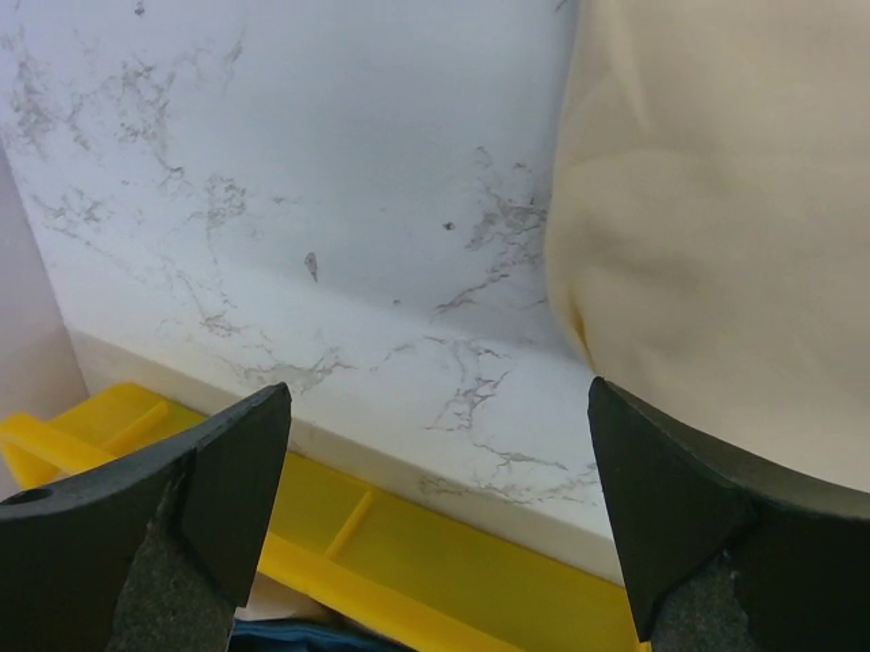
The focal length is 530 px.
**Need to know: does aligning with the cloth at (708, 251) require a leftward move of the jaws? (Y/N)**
N.

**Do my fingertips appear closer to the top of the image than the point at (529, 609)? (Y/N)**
Y.

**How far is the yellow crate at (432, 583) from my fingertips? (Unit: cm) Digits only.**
10.5

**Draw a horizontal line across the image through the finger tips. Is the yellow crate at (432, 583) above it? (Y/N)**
N.

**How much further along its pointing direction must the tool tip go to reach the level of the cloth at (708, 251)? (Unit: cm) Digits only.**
2.9

